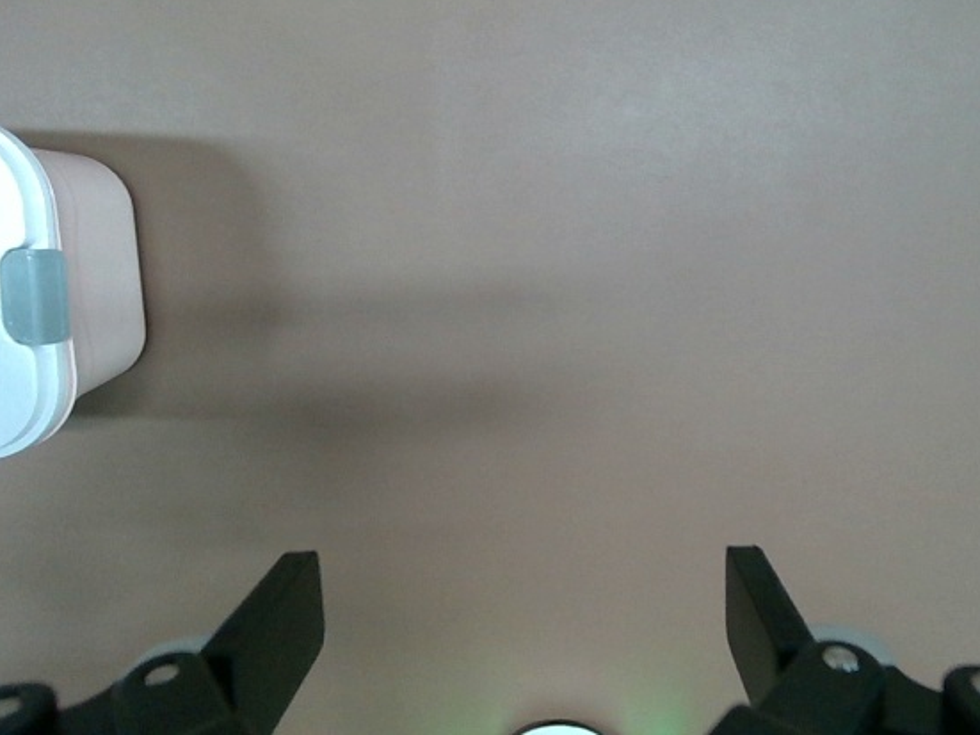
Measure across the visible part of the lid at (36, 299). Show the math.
Physical size ≈ 17.6 cm
Endpoints: (36, 159), (36, 442)
Apparent size = 442 − 159 = 283 px
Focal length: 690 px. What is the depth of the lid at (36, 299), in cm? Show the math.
Distance from the camera = focal length × physical size / apparent size = 690 × 17.6 / 283 = 42.9 cm
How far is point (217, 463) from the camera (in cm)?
64.0
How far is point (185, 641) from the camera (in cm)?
67.6
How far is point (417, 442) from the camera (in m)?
0.636
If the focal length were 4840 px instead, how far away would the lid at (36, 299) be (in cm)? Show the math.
Distance from the camera = focal length × physical size / apparent size = 4840 × 17.6 / 283 = 301.0 cm
